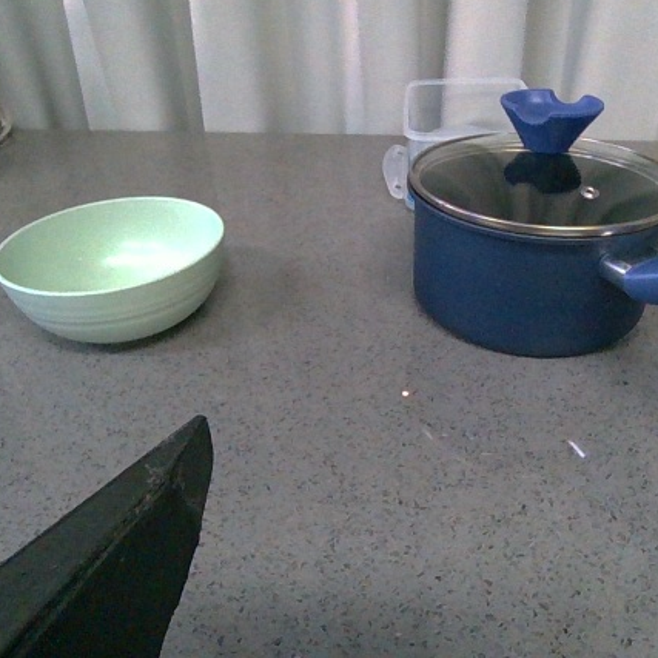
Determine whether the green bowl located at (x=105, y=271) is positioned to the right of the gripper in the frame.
No
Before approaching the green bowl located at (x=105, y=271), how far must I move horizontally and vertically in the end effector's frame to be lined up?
0.219 m to the left / 0.132 m down
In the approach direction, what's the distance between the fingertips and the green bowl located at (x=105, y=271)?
Approximately 0.306 m
